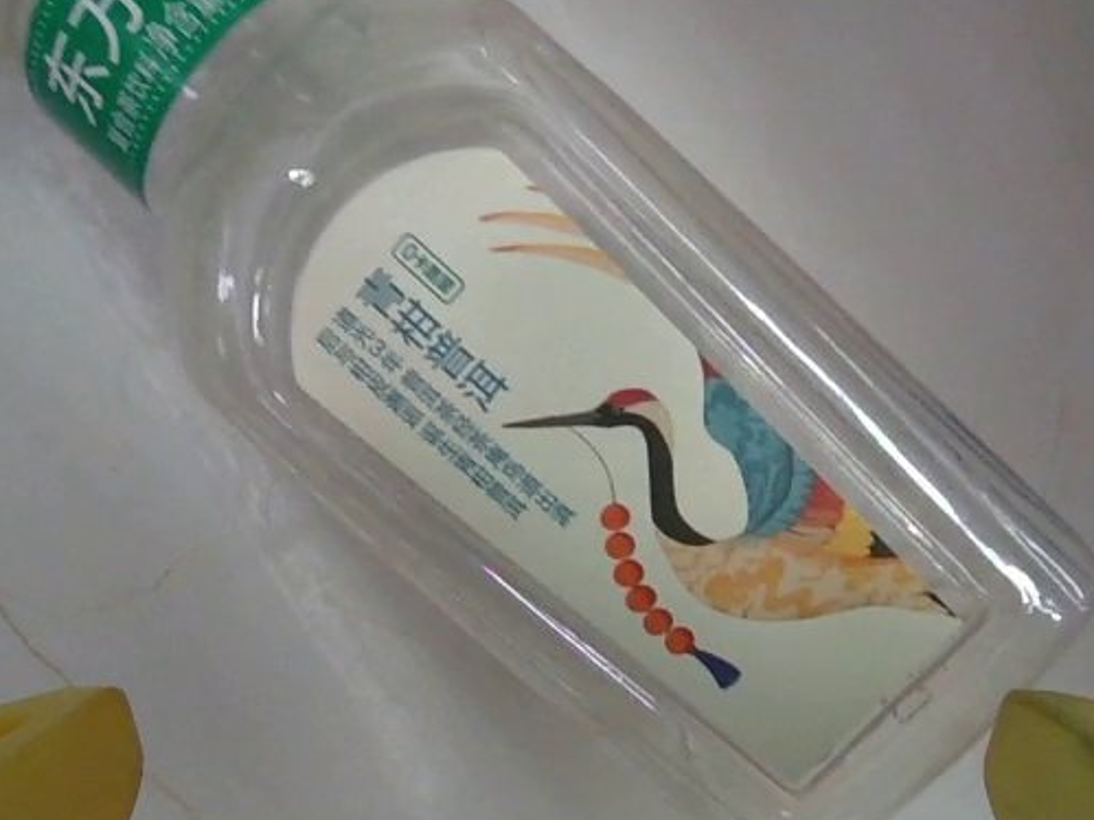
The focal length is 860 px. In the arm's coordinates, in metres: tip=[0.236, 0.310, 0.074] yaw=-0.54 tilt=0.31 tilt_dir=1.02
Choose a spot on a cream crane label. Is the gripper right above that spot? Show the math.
Cream crane label: at (463, 327)
Where the gripper would land: (559, 565)
Offset right in the picture: about -0.010 m
Offset up in the picture: about 0.044 m
Picture right, in the arm's axes = (cos(yaw), sin(yaw)) = (cos(-0.54), sin(-0.54)) = (0.858, -0.514)
Picture up, in the arm's axes = (-sin(yaw), cos(yaw)) = (0.514, 0.858)
Move = offset right * picture right + offset up * picture up = -0.010 * (0.858, -0.514) + 0.044 * (0.514, 0.858) = (0.014, 0.043) m
Goal = tip + move = (0.236, 0.310) + (0.014, 0.043) = (0.250, 0.353) m
Distance to move = sqrt(0.014^2 + 0.043^2) = 0.045 m
Lined up (within 0.02 m)? 0.045 >= 0.02, so no
